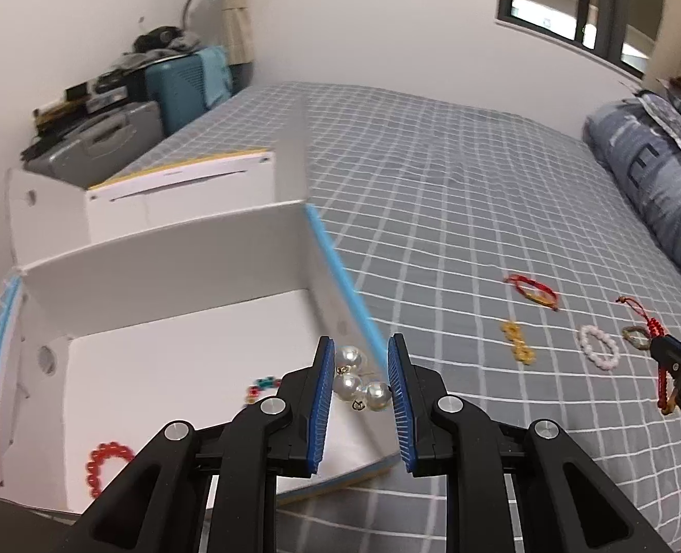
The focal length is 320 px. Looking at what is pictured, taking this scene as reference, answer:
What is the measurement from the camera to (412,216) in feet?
1.73

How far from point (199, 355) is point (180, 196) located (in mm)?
282

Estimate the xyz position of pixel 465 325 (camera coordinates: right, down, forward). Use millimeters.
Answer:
(144, 58, 345)

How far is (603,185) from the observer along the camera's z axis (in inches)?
29.06

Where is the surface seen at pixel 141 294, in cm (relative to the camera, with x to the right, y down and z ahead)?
(-21.4, 2.0, 29.1)

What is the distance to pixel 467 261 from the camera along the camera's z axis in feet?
1.44

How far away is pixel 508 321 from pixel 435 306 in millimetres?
97

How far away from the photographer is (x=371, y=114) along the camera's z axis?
36.42 inches

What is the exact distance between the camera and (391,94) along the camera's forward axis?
103.9cm

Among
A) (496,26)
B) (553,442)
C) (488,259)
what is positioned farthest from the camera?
(496,26)

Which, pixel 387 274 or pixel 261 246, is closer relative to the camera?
pixel 261 246

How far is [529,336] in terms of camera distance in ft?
1.09

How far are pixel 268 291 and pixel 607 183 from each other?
43.36 inches

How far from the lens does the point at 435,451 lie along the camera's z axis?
0.207ft

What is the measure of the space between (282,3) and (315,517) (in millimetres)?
1467

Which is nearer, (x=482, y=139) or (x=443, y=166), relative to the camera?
(x=443, y=166)

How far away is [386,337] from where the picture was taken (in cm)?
33.1

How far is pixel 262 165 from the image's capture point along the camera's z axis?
0.49 metres

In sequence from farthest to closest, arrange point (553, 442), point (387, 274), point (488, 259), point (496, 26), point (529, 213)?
point (496, 26) > point (529, 213) > point (488, 259) > point (387, 274) > point (553, 442)

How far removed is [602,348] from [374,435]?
33.3 cm

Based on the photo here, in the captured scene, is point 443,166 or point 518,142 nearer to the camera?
point 443,166

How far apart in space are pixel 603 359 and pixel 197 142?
100.2 centimetres

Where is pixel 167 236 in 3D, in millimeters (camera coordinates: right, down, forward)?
(-161, -36, 261)
